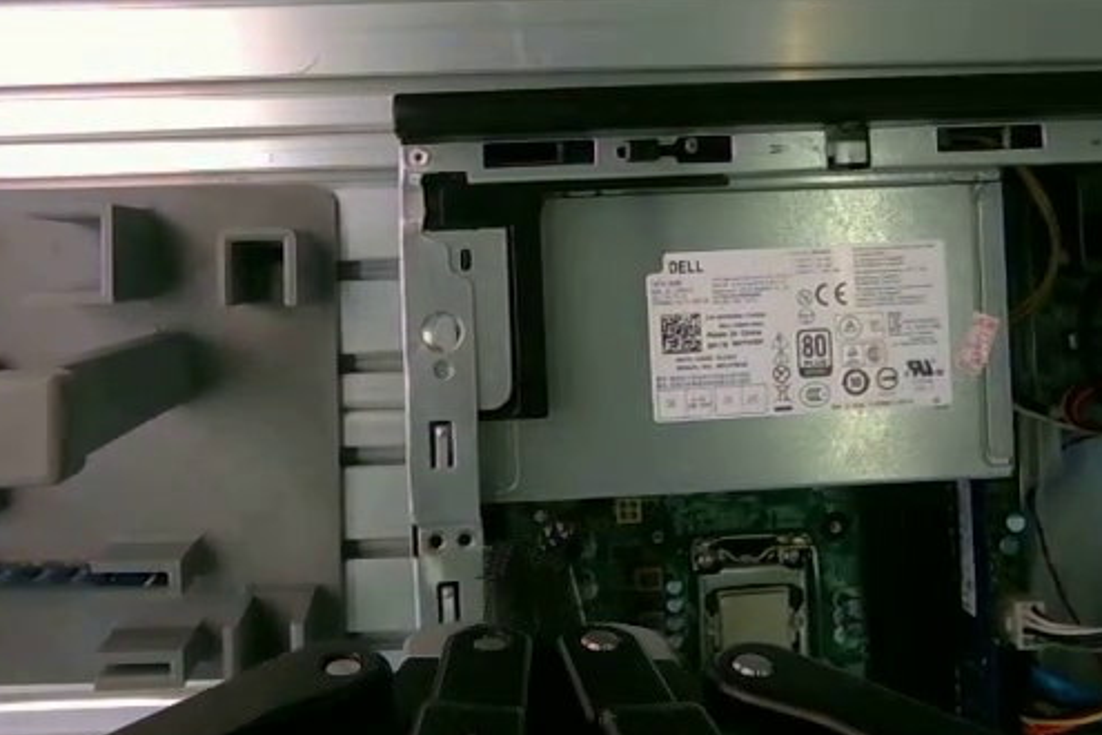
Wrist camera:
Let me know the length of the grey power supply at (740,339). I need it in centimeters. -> 10.9 cm
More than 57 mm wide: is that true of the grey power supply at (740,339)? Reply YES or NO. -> YES
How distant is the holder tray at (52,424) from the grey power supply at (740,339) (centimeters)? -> 18.1 cm
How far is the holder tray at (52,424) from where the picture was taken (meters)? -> 0.232 m
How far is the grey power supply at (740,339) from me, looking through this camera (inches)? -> 8.8 in
